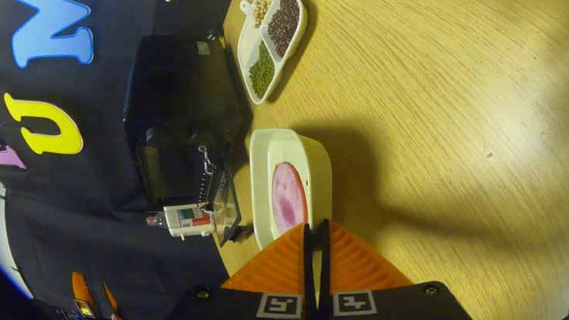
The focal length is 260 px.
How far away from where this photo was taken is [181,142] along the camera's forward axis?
0.36 m

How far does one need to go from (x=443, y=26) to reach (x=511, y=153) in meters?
0.09

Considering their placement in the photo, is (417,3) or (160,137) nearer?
(417,3)

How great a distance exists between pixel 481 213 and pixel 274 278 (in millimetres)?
111

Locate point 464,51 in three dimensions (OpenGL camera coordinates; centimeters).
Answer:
(9.5, 6.2, -9.4)

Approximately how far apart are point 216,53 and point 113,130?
1.634ft

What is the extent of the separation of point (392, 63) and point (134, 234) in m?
1.26

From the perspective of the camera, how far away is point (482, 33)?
8.0cm

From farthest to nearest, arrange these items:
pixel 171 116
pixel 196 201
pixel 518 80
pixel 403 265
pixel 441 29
pixel 196 201 → pixel 171 116 → pixel 403 265 → pixel 441 29 → pixel 518 80

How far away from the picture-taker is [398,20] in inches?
4.94

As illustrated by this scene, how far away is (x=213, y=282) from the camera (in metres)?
1.30

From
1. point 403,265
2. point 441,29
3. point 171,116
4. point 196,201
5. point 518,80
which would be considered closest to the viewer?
point 518,80

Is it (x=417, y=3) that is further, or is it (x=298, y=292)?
(x=417, y=3)

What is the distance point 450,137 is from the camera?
114mm

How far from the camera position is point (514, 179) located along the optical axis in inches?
3.26

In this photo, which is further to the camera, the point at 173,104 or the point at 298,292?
the point at 173,104

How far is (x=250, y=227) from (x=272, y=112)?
264 mm

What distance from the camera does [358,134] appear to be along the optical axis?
179mm

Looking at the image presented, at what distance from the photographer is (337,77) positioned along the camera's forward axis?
190 millimetres

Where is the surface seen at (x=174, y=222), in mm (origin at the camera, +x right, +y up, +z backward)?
(-324, -219, -665)

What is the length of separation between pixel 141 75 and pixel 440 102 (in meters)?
0.38

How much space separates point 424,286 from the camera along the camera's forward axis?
0.216 feet

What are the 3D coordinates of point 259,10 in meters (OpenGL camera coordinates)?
(-0.040, 0.225, -0.276)
